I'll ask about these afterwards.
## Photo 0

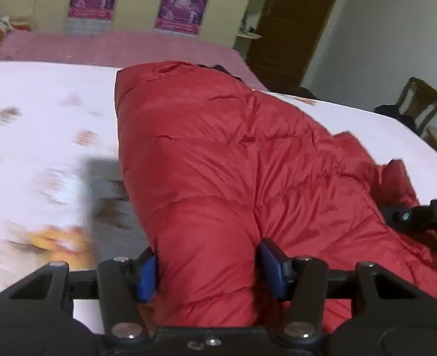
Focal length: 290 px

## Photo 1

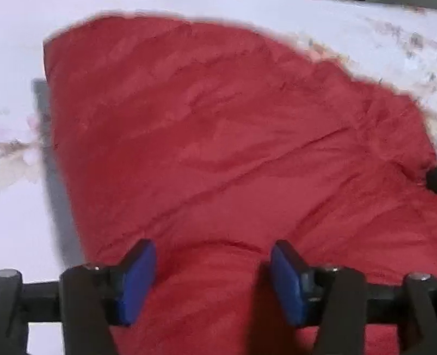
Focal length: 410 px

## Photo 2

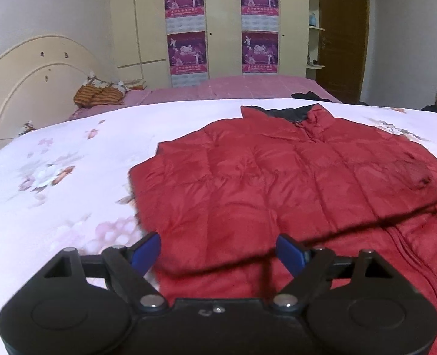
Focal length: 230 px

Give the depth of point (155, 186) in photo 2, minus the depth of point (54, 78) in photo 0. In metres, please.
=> -0.198 meters.
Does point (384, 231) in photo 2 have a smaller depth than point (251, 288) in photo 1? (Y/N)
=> N.
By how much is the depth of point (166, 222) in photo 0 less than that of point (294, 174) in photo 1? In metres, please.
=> 0.048 meters.
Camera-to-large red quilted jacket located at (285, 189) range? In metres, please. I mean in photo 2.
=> 0.209 meters.
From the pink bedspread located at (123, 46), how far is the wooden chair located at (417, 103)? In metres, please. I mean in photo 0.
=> 2.230 meters.
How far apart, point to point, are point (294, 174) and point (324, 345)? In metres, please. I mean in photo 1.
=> 0.111 meters.
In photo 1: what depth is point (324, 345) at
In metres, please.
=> 0.069 meters.
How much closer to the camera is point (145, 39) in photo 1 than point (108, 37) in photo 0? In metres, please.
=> 1.327 meters.
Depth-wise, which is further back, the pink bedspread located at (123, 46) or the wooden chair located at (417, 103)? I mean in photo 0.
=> The wooden chair.
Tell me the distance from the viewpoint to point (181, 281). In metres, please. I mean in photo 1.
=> 0.132 meters.
